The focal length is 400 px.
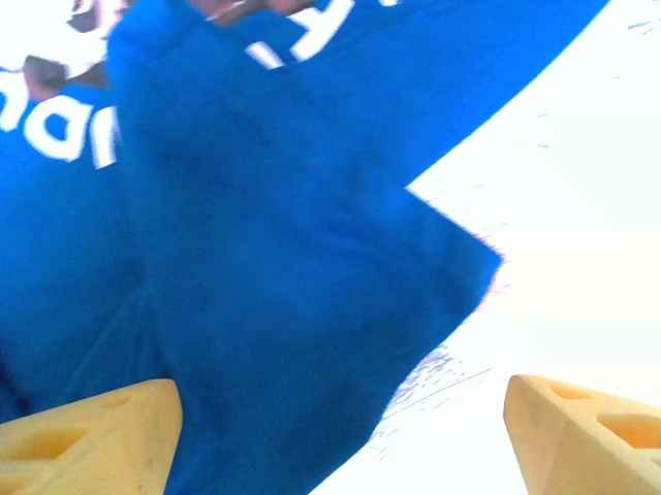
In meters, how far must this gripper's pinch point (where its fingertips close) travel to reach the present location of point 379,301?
0.063

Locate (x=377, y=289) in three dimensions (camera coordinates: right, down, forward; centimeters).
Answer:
(1.7, 1.6, 15.4)

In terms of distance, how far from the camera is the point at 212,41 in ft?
0.540

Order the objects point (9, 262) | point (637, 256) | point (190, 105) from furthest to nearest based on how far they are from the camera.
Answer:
point (9, 262) → point (190, 105) → point (637, 256)

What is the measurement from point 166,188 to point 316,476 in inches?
5.28

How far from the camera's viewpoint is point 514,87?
14.5cm

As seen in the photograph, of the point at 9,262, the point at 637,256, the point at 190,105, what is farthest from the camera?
the point at 9,262

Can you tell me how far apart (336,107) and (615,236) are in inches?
4.40

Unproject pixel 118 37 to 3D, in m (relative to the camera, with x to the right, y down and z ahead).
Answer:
(-0.091, -0.089, 0.168)

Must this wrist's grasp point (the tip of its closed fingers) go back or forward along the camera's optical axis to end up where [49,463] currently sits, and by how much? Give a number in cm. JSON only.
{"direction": "back", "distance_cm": 3.5}

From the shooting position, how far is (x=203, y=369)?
6.51 inches

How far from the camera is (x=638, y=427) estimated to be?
70 millimetres

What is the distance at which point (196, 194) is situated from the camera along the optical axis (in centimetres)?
16.7

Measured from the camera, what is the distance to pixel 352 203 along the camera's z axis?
6.11 inches

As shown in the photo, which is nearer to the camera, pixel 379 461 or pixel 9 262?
pixel 379 461

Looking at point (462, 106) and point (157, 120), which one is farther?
point (157, 120)

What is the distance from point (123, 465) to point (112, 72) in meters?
0.162

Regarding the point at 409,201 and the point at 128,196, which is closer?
the point at 409,201

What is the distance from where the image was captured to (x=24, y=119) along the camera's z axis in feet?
0.602

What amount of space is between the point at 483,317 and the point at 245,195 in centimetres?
10.4

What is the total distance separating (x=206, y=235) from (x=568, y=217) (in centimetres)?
13.9

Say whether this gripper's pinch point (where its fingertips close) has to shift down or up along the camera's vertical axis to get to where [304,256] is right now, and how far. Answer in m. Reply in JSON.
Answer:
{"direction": "up", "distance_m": 0.031}

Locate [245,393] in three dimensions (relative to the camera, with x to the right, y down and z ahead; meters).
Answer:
(-0.036, 0.059, 0.162)

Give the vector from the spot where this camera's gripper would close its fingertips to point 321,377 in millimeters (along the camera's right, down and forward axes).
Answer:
(-7, 16, 63)

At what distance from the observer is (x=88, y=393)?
17.8cm

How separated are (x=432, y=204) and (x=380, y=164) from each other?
0.98 inches

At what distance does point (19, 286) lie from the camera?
7.35 inches
